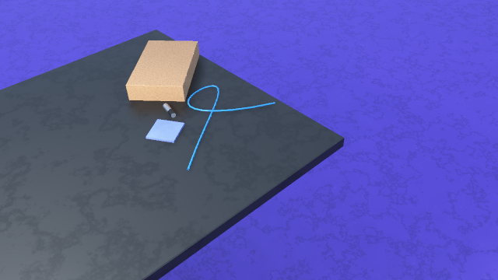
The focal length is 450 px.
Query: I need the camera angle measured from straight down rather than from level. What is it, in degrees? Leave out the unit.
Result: 50
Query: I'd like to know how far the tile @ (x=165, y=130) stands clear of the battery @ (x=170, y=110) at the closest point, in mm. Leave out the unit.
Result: 15
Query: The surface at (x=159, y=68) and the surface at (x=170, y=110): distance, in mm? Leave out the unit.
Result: 158
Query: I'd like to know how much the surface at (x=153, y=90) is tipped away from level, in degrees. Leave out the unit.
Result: 90
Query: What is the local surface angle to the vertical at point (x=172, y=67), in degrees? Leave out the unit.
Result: 90
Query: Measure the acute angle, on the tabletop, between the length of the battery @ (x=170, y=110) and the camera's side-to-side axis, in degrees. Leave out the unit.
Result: 58
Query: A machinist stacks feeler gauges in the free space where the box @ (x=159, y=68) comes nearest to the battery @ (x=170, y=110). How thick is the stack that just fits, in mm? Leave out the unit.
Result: 25
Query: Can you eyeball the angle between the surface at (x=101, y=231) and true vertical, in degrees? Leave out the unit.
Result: 90
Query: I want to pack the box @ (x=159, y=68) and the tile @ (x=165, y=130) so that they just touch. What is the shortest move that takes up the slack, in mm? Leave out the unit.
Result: 82
